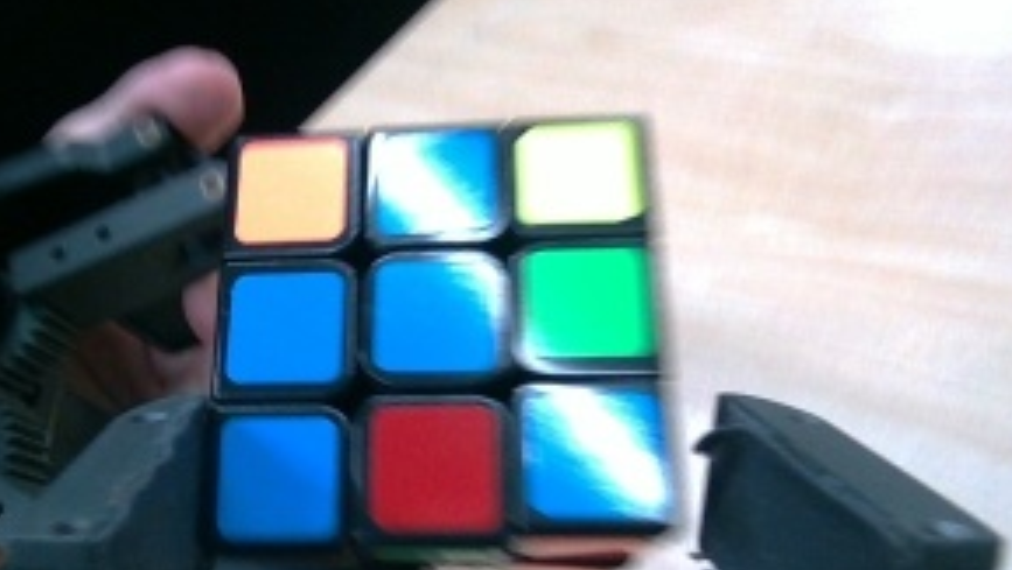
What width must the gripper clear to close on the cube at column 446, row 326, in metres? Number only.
0.061
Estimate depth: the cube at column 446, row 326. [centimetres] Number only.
11.0
